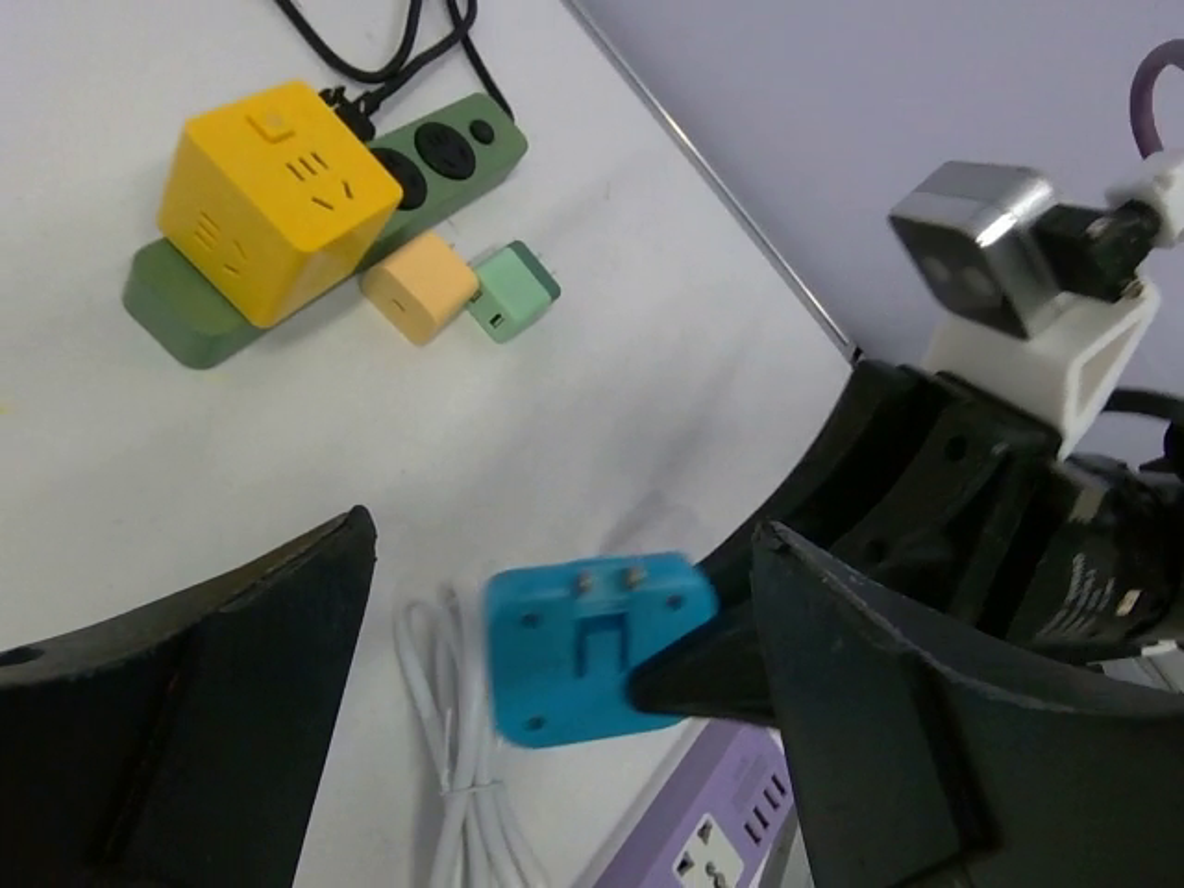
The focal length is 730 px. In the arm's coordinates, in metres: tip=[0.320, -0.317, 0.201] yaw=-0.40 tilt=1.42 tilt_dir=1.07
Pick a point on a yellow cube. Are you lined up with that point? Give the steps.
Yellow cube: at (278, 204)
Going straight down, the gripper lands at: (301, 679)
Error right in the picture ≈ -0.063 m
Error up in the picture ≈ 0.139 m
Picture right, in the arm's axes = (cos(yaw), sin(yaw)) = (cos(-0.40), sin(-0.40)) = (0.921, -0.389)
Picture up, in the arm's axes = (-sin(yaw), cos(yaw)) = (0.389, 0.921)
Move = error right * picture right + error up * picture up = -0.063 * (0.921, -0.389) + 0.139 * (0.389, 0.921) = (-0.004, 0.153) m
Goal = tip + move = (0.320, -0.317) + (-0.004, 0.153) = (0.316, -0.164) m
Distance to move = sqrt((-0.004)^2 + 0.153^2) = 0.153 m
Lined up (within 0.02 m)? 0.153 >= 0.02, so no
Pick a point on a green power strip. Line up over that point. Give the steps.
Green power strip: at (450, 156)
Going straight down, the gripper lands at: (301, 679)
Error right in the picture ≈ 0.013 m
Error up in the picture ≈ 0.276 m
Picture right, in the arm's axes = (cos(yaw), sin(yaw)) = (cos(-0.40), sin(-0.40)) = (0.921, -0.389)
Picture up, in the arm's axes = (-sin(yaw), cos(yaw)) = (0.389, 0.921)
Move = error right * picture right + error up * picture up = 0.013 * (0.921, -0.389) + 0.276 * (0.389, 0.921) = (0.119, 0.249) m
Goal = tip + move = (0.320, -0.317) + (0.119, 0.249) = (0.439, -0.068) m
Distance to move = sqrt(0.119^2 + 0.249^2) = 0.276 m
Lined up before the move (within 0.02 m)? 0.276 >= 0.02, so no
